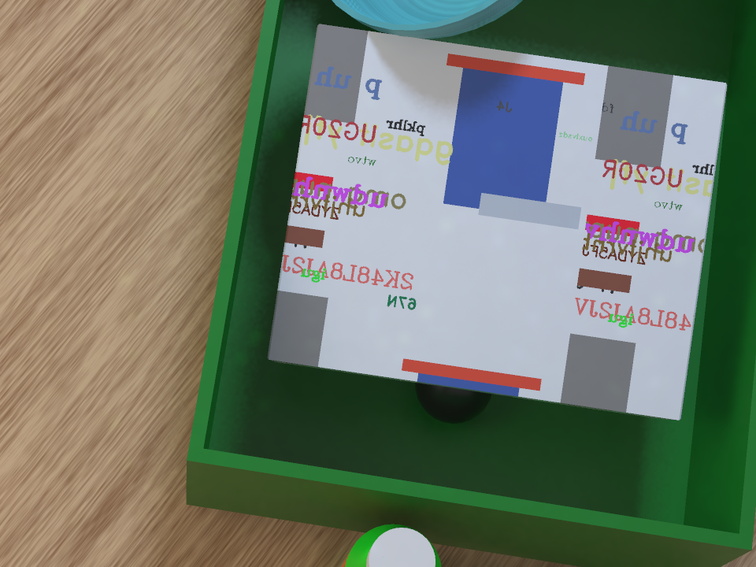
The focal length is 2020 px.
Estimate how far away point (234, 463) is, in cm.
91.1
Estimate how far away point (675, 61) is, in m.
1.11
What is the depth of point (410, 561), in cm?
90.5
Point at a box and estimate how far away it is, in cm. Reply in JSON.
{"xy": [498, 222], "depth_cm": 96.0}
